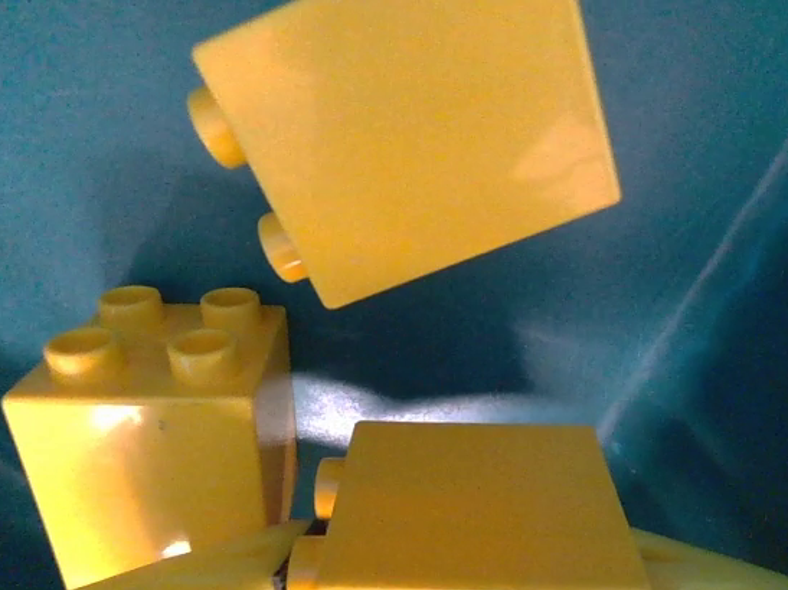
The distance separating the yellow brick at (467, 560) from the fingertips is 2.7 cm.
